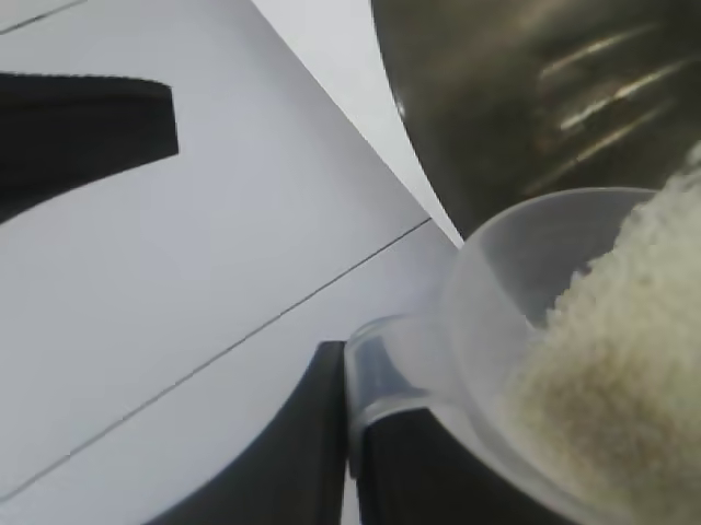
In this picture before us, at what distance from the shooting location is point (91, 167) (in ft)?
0.447

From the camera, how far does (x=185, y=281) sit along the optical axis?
49.6cm

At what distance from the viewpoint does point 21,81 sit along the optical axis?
0.392 ft

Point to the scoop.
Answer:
(503,283)

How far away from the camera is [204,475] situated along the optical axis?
443mm

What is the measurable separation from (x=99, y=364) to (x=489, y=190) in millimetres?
390

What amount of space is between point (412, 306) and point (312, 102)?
22.5 centimetres

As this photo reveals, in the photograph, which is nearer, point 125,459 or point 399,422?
point 399,422

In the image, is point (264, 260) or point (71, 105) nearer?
point (71, 105)

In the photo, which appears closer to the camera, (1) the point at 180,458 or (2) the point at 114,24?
(1) the point at 180,458

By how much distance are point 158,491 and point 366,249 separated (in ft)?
0.850

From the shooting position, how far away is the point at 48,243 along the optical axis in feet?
1.628

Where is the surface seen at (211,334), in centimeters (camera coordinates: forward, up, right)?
(48.1, -7.3, -12.4)

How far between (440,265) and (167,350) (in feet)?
0.814

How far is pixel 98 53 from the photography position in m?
0.569

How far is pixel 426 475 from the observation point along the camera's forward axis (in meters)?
0.071

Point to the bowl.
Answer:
[526,98]

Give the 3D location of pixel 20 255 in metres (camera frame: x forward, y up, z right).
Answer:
(0.491, -0.006, -0.290)

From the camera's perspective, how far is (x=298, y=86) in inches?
21.98
